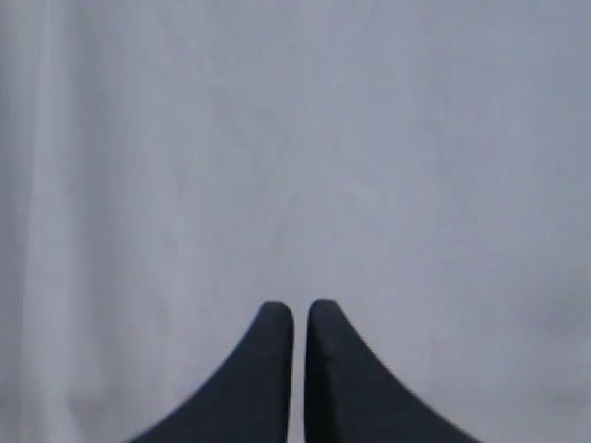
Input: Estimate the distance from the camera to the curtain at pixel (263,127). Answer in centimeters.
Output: 63.4
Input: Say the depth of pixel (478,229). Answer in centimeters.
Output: 64.0
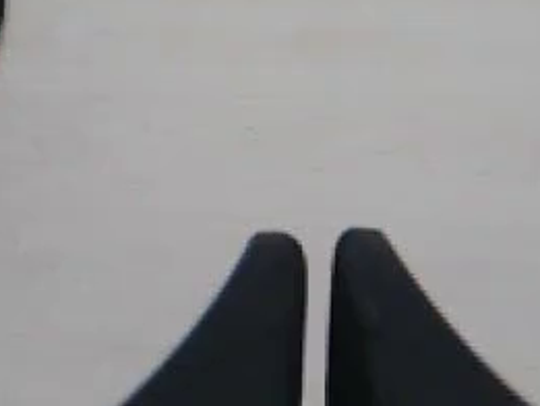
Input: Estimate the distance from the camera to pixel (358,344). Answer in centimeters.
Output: 9.2
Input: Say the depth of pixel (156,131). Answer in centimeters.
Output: 45.4
